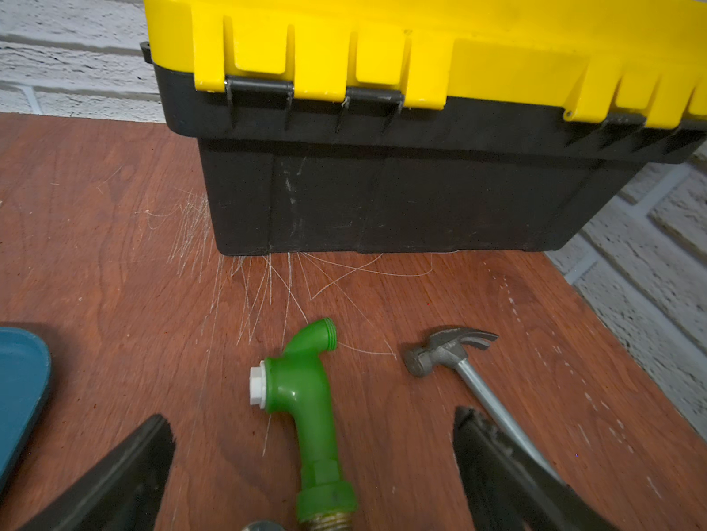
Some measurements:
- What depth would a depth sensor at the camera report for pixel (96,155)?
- ~27.0 centimetres.
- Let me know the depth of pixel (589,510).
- ~7.2 centimetres.
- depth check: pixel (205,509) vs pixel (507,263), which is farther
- Pixel (507,263).
